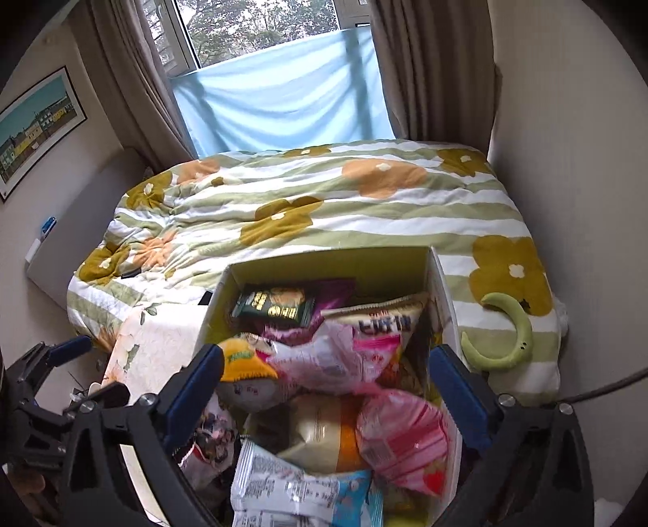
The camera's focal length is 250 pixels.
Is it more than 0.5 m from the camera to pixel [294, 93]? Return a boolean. true
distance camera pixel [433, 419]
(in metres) approx. 0.150 m
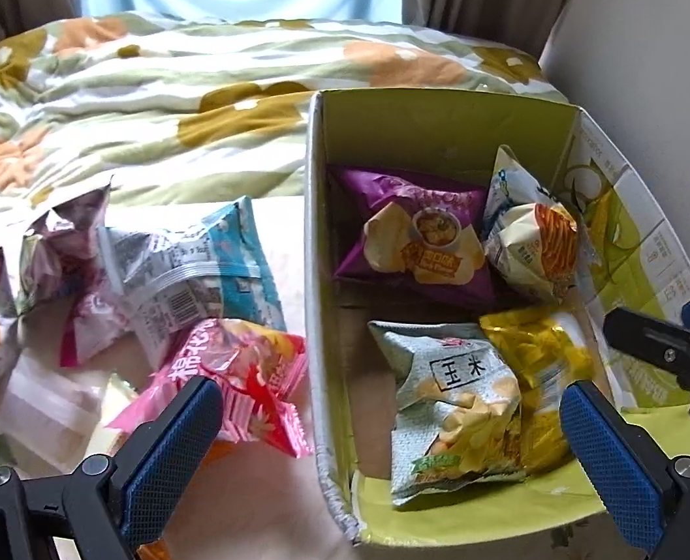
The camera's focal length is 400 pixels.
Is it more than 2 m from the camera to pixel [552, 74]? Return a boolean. false
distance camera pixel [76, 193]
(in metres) approx. 0.631 m
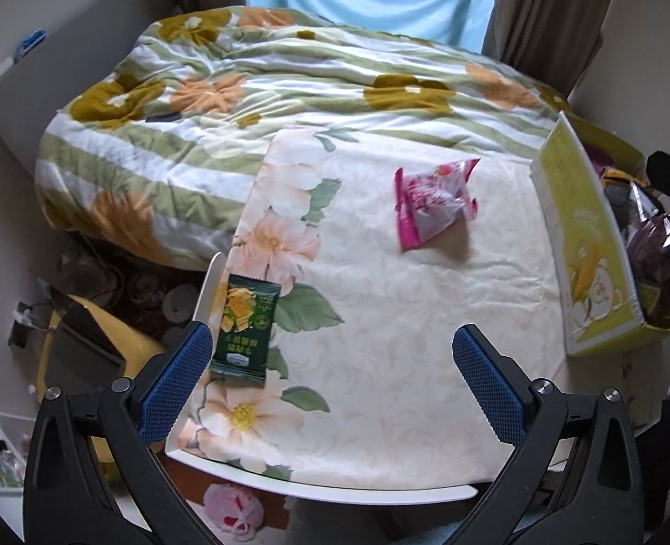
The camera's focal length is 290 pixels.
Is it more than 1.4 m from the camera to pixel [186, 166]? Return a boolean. false
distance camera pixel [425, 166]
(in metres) approx. 0.349 m
